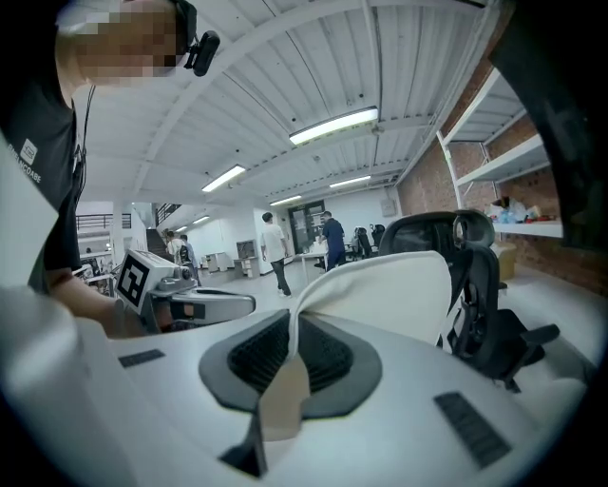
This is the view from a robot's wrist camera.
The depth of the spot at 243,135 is 193 centimeters.
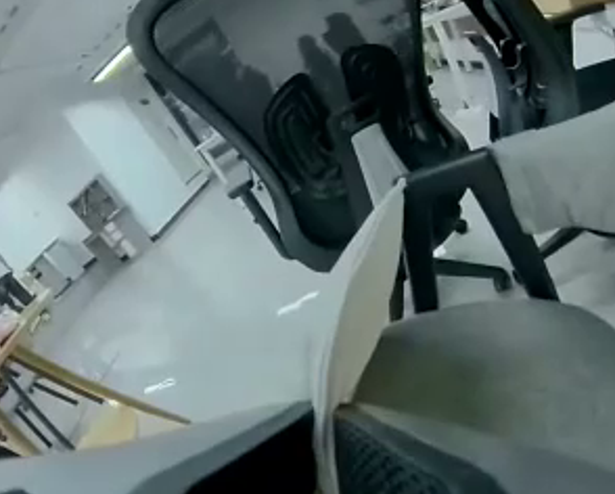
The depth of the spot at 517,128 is 61 centimeters.
